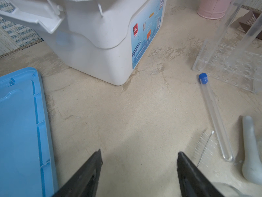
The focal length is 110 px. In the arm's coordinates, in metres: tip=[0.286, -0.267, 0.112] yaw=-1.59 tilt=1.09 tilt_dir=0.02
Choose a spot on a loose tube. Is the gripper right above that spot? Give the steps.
Loose tube: at (216, 119)
Going straight down, the gripper lands at: (142, 167)
Error right in the picture ≈ 0.135 m
Error up in the picture ≈ 0.068 m
Picture right, in the arm's axes = (cos(yaw), sin(yaw)) = (cos(-1.59), sin(-1.59)) = (-0.019, -1.000)
Picture up, in the arm's axes = (-sin(yaw), cos(yaw)) = (1.000, -0.019)
Move = error right * picture right + error up * picture up = 0.135 * (-0.019, -1.000) + 0.068 * (1.000, -0.019) = (0.065, -0.136) m
New position = tip + move = (0.286, -0.267) + (0.065, -0.136) = (0.351, -0.403) m
Distance to move = sqrt(0.065^2 + (-0.136)^2) = 0.151 m
Lined up (within 0.02 m)? 0.151 >= 0.02, so no
